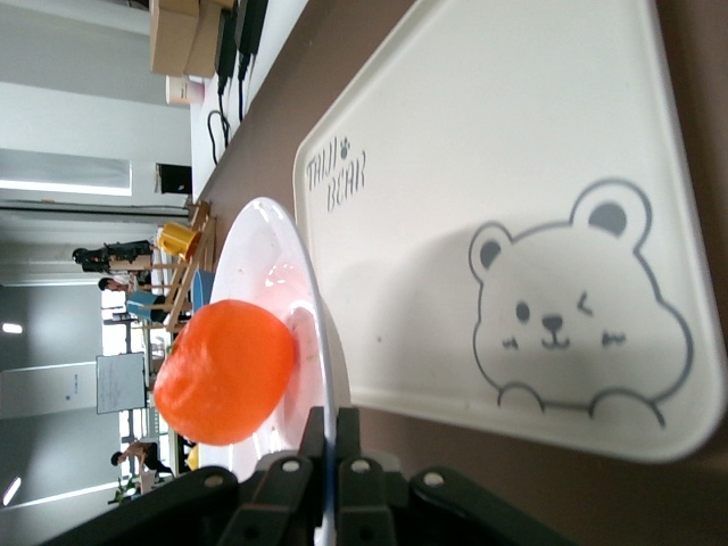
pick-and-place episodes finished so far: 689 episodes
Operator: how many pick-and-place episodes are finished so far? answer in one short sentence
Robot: 689 episodes are finished so far.
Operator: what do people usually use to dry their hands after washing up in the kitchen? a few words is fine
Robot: a kitchen towel
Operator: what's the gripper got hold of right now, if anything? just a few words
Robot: the rim of a white dish
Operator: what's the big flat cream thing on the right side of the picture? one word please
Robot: tray
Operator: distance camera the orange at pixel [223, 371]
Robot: About 21.3 cm.
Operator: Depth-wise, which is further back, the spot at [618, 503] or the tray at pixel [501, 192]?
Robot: The tray at pixel [501, 192].
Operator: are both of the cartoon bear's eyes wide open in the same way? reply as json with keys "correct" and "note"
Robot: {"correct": false, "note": "one eye is open and the other is winking"}
